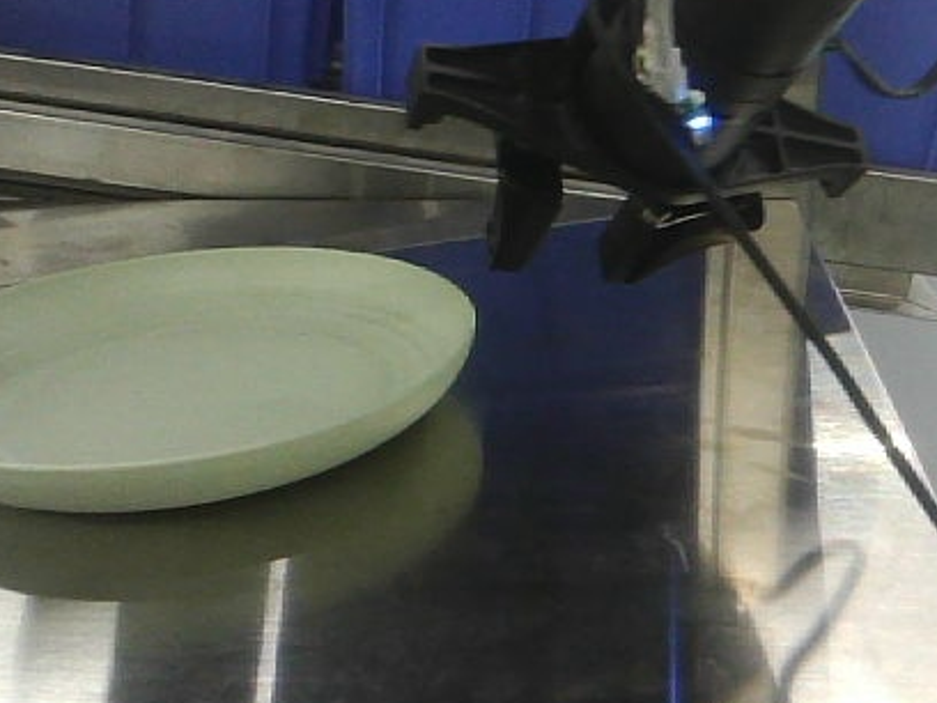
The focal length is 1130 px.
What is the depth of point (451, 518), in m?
0.419
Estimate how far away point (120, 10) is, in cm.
84.6
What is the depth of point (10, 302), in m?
0.490
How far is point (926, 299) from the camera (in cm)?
84.9
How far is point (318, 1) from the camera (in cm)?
86.2
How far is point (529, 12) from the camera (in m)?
0.777
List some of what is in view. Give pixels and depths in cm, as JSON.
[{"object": "stainless steel shelf rail", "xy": [21, 116], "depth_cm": 76.6}]
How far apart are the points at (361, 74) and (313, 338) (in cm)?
36.5
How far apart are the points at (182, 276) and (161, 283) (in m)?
0.010
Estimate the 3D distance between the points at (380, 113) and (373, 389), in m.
0.386
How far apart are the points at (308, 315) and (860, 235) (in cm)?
42.3
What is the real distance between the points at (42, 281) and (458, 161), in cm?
34.4
